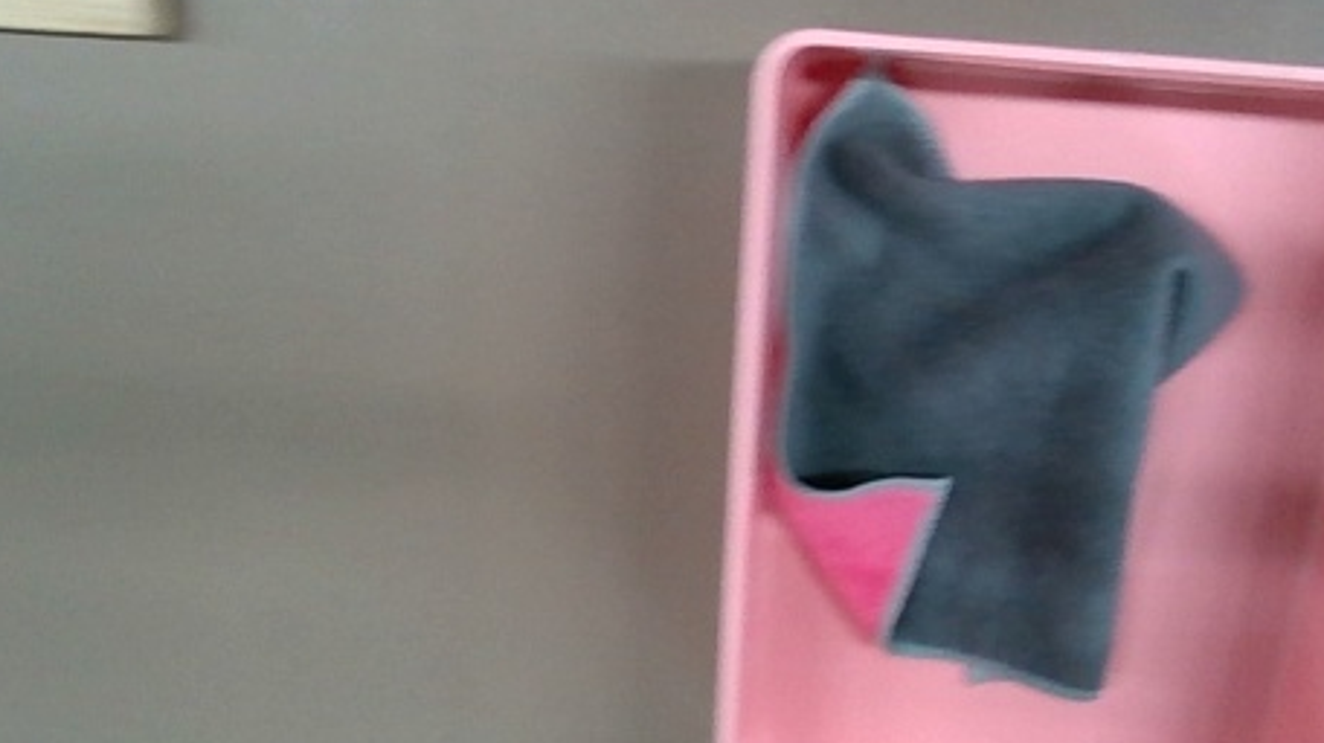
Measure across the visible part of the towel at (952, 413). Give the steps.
Physical size: about 19.0 cm
Opposite edges: (874, 633), (1035, 182)
Apparent size = sqrt((1035 - 874)^2 + (633 - 182)^2) = 479 px
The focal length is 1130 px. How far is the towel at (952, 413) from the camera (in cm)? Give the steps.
Distance from the camera = focal length * physical size / apparent size = 1130 * 19.0 / 479 = 44.8 cm
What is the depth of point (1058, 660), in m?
0.452
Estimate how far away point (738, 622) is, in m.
0.365
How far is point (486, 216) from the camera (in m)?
0.424
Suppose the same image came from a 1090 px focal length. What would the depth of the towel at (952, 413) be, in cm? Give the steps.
Distance from the camera = focal length * physical size / apparent size = 1090 * 19.0 / 479 = 43.2 cm
